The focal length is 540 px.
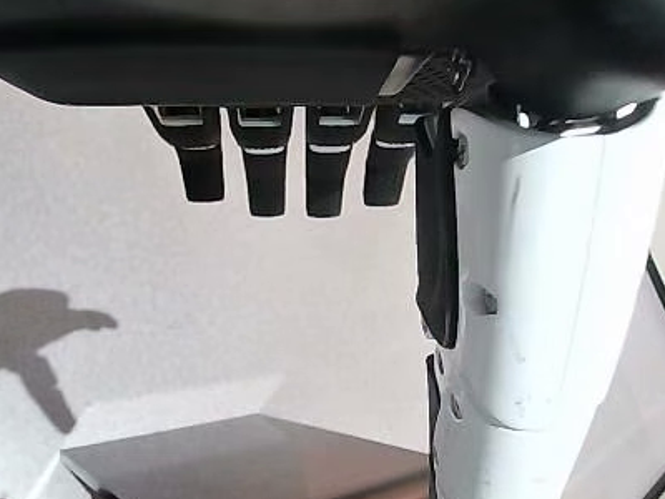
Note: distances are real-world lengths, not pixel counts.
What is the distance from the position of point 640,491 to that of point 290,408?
0.938 meters

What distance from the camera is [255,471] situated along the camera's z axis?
482 mm

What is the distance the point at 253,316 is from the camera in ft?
2.624

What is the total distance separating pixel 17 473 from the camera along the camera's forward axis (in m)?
0.569

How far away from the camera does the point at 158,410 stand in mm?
677

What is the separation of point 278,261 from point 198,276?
0.462 feet

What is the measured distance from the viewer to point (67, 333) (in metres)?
0.642

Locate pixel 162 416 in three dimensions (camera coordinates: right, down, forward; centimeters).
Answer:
(-21.9, 21.5, 67.8)

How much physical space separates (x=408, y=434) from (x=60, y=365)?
1.824 feet

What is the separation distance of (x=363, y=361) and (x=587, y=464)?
0.614m

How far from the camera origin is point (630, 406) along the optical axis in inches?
52.80

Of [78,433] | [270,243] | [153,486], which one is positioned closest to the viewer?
[153,486]

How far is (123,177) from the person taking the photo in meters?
0.746

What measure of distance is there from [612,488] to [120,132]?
1.212 metres

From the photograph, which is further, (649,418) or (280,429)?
(649,418)

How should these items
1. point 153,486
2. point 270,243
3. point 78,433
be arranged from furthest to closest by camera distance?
1. point 270,243
2. point 78,433
3. point 153,486

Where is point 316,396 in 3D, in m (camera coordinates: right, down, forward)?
(-0.026, 0.226, 0.823)

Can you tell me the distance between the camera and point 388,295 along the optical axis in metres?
0.973

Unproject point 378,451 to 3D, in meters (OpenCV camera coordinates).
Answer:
(0.043, 0.196, 0.525)

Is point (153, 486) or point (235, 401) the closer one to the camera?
point (153, 486)

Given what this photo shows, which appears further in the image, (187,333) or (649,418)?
(649,418)

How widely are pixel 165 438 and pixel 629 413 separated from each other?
3.765 ft

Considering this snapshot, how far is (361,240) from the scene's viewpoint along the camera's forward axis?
0.974 metres
